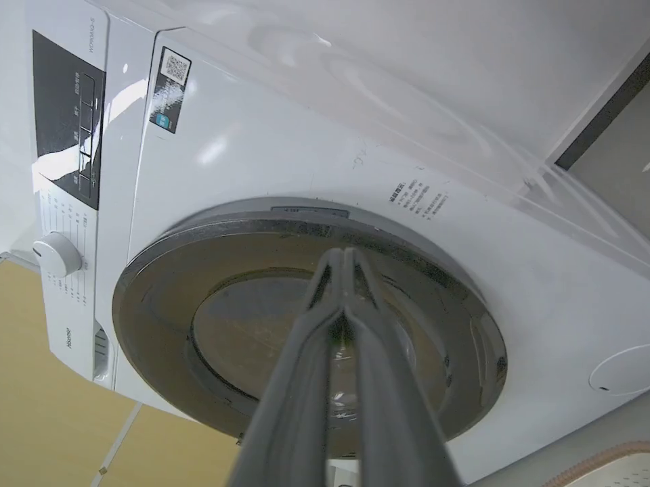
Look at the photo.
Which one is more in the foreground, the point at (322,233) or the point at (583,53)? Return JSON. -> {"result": "point at (322,233)"}
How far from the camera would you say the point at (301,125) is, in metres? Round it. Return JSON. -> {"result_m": 0.28}
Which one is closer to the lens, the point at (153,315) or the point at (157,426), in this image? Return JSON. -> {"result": "point at (153,315)"}
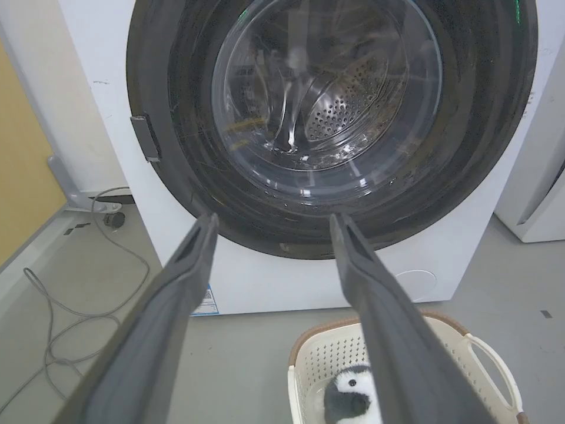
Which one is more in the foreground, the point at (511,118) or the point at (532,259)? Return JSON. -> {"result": "point at (511,118)"}
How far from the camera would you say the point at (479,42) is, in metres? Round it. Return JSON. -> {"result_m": 0.31}
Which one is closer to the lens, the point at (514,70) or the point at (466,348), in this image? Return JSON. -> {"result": "point at (514,70)"}
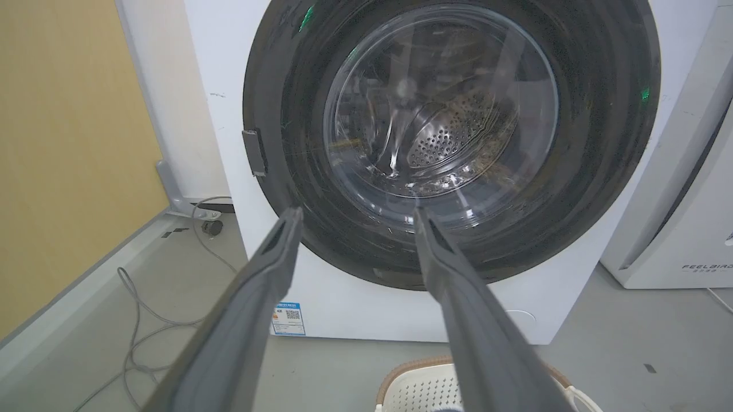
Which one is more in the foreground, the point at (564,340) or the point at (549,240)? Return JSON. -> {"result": "point at (549,240)"}
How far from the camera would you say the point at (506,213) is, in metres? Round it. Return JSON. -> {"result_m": 0.41}
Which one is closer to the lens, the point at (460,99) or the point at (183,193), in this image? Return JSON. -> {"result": "point at (460,99)"}
